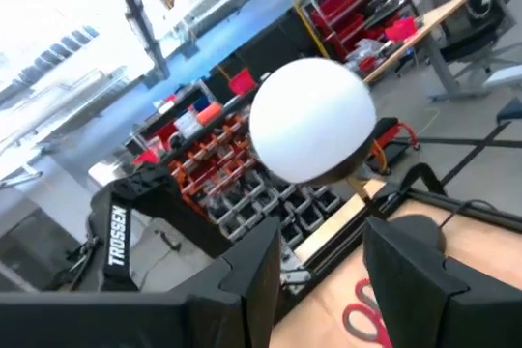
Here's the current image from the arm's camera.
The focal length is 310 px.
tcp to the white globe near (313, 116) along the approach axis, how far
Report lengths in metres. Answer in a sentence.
The forward distance from the fingertips along the gripper's pointing direction to the white globe near (313, 116) is 0.331 m.

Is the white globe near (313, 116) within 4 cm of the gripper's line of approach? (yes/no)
yes

